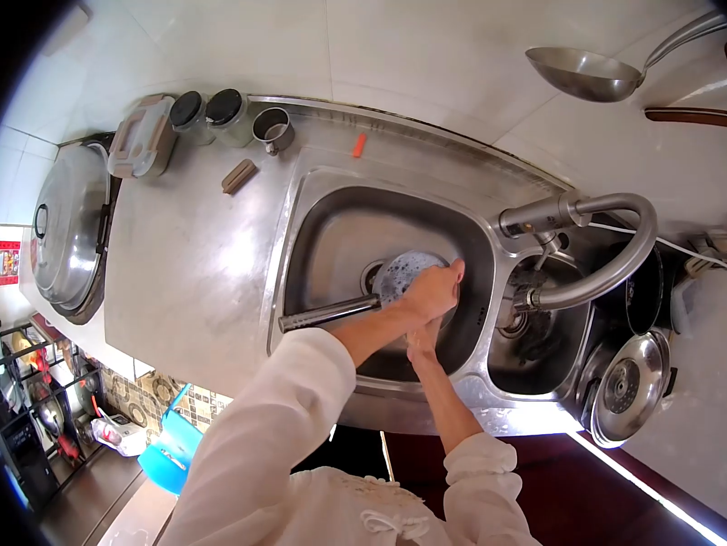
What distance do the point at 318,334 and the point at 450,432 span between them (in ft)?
0.80

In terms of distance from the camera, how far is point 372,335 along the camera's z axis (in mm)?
328

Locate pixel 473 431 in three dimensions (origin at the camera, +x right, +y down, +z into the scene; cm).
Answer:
(15.6, 23.1, 34.0)

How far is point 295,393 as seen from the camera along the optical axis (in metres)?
0.23

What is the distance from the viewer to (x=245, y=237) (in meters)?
0.49

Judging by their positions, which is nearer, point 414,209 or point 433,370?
point 433,370

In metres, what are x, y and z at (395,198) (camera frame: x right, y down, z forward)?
(0.075, -0.179, 0.653)

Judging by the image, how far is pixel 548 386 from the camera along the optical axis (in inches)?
21.82

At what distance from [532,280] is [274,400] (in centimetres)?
65.5

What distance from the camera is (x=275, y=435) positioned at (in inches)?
7.85

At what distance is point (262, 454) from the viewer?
18.0cm

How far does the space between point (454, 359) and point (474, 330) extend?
0.08 m

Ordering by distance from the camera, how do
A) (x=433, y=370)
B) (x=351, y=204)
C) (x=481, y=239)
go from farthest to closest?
(x=351, y=204) > (x=481, y=239) > (x=433, y=370)

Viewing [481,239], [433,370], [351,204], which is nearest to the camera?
[433,370]

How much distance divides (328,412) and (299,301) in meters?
0.39

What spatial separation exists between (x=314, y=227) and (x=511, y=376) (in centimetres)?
62.4

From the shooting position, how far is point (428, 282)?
1.345 feet

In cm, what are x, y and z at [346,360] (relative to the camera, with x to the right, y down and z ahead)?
(-1.8, 8.7, 27.2)

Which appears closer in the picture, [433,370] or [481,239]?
[433,370]

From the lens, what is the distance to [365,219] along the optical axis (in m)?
0.67

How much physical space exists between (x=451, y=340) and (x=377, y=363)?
45.5cm

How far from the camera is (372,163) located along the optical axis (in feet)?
1.64
